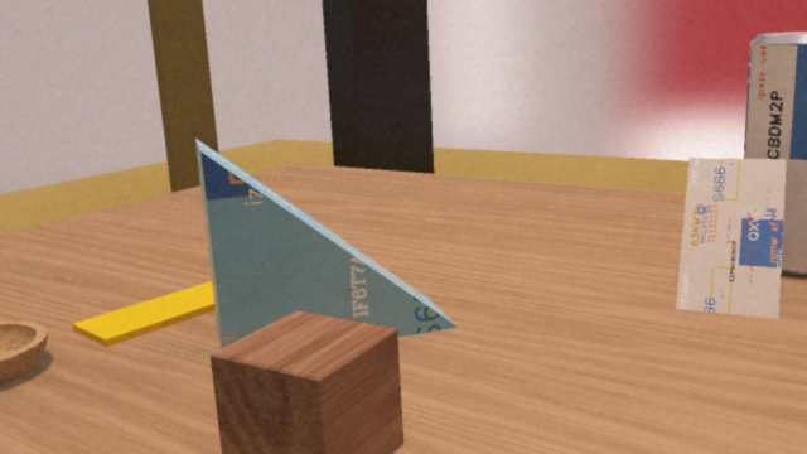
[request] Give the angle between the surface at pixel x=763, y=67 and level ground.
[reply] About 90°.
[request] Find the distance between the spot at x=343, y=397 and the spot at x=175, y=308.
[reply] About 0.193 m.
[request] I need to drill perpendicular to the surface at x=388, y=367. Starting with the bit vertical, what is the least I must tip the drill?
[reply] About 90°.
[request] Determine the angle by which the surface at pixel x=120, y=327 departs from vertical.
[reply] About 89°.
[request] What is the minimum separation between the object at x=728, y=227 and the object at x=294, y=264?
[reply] About 0.103 m.
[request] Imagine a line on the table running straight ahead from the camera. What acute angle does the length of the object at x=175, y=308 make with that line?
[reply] About 44°.
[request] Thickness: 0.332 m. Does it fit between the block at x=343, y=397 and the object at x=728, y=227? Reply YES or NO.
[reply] NO.
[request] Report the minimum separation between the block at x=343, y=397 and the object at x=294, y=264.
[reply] About 0.060 m.
